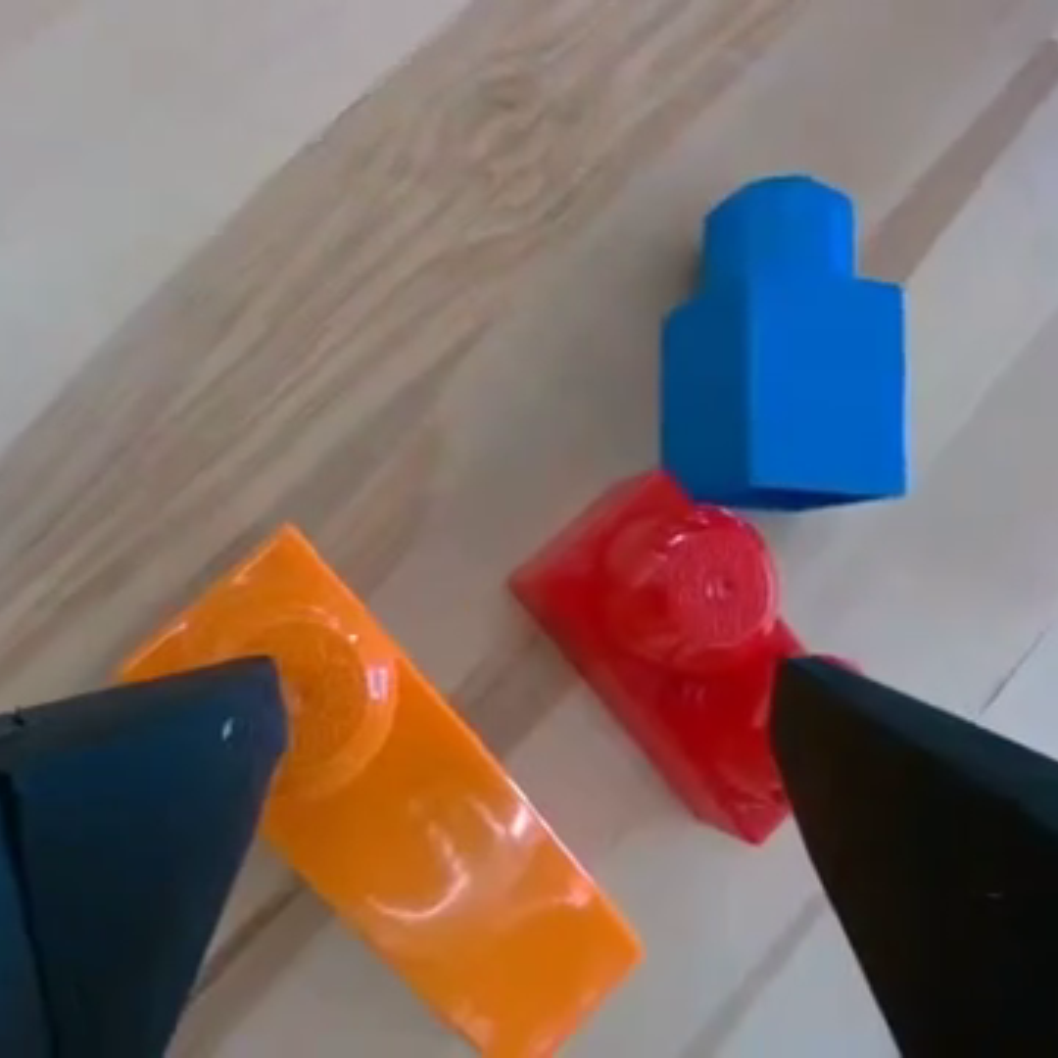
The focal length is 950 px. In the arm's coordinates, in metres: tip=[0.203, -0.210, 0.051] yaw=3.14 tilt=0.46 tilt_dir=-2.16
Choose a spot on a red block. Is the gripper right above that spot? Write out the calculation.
Red block: pixel (683, 653)
Going straight down, the gripper lands at: (389, 656)
Gap right in the picture ~ 0.041 m
Gap up in the picture ~ 0.002 m
Picture right, in the arm's axes = (cos(yaw), sin(yaw)) = (cos(3.14), sin(3.14)) = (-1.000, 0.002)
Picture up, in the arm's axes = (-sin(yaw), cos(yaw)) = (-0.002, -1.000)
Move = gap right * picture right + gap up * picture up = 0.041 * (-1.000, 0.002) + 0.002 * (-0.002, -1.000) = (-0.041, -0.002) m
Target = tip + move = (0.203, -0.210) + (-0.041, -0.002) = (0.162, -0.212) m
Distance to move = sqrt((-0.041)**2 + (-0.002)**2) = 0.041 m
Lined up (within 0.02 m)? 0.041 >= 0.02, so no
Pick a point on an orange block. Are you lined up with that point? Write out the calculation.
Orange block: pixel (386, 780)
Going straight down, the gripper lands at: (389, 656)
Gap right in the picture ~ -0.008 m
Gap up in the picture ~ -0.014 m
Picture right, in the arm's axes = (cos(yaw), sin(yaw)) = (cos(3.14), sin(3.14)) = (-1.000, 0.002)
Picture up, in the arm's axes = (-sin(yaw), cos(yaw)) = (-0.002, -1.000)
Move = gap right * picture right + gap up * picture up = -0.008 * (-1.000, 0.002) + (-0.014) * (-0.002, -1.000) = (0.008, 0.014) m
Target = tip + move = (0.203, -0.210) + (0.008, 0.014) = (0.211, -0.196) m
Distance to move = sqrt(0.008**2 + 0.014**2) = 0.016 m
Lined up (within 0.02 m)? 0.016 < 0.02, so yes
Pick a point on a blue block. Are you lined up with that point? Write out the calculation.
Blue block: pixel (786, 351)
Going straight down, the gripper lands at: (389, 656)
Gap right in the picture ~ 0.061 m
Gap up in the picture ~ 0.051 m
Picture right, in the arm's axes = (cos(yaw), sin(yaw)) = (cos(3.14), sin(3.14)) = (-1.000, 0.002)
Picture up, in the arm's axes = (-sin(yaw), cos(yaw)) = (-0.002, -1.000)
Move = gap right * picture right + gap up * picture up = 0.061 * (-1.000, 0.002) + 0.051 * (-0.002, -1.000) = (-0.061, -0.051) m
Target = tip + move = (0.203, -0.210) + (-0.061, -0.051) = (0.142, -0.261) m
Distance to move = sqrt((-0.061)**2 + (-0.051)**2) = 0.080 m
Lined up (within 0.02 m)? 0.080 >= 0.02, so no
